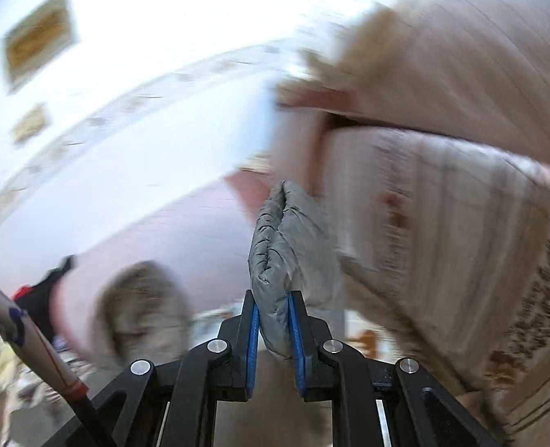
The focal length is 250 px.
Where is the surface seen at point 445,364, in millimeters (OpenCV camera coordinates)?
(254, 204, 262)

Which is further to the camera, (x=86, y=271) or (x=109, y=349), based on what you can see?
(x=86, y=271)

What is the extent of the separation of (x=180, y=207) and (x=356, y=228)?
1.648 feet

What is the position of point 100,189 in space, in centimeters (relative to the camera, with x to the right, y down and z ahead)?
(-56.4, -11.5, 66.5)

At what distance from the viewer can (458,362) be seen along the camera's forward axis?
23.4 centimetres

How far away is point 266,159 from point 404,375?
0.748 metres

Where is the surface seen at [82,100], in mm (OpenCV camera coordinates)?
(-595, -392, 536)

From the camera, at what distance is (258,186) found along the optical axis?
69.3cm

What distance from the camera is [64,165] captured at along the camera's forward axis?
583 mm

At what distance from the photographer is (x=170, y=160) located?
2.370 feet

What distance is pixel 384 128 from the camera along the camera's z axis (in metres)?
0.330

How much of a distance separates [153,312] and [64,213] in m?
0.512

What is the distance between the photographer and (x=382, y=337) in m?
0.388

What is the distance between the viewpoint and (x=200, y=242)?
589 millimetres

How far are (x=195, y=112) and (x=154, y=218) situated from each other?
351 millimetres

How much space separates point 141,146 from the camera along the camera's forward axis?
2.201 ft

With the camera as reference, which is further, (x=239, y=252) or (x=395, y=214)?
(x=239, y=252)

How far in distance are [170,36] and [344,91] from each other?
59.9 cm

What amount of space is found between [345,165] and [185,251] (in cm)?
41.3

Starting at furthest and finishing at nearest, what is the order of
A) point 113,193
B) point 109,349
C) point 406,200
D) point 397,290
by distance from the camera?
point 113,193 > point 109,349 > point 397,290 > point 406,200

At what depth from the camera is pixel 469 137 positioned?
20.0 cm

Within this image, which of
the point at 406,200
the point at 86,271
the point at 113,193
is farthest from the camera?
the point at 113,193

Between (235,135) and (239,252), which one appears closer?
(239,252)
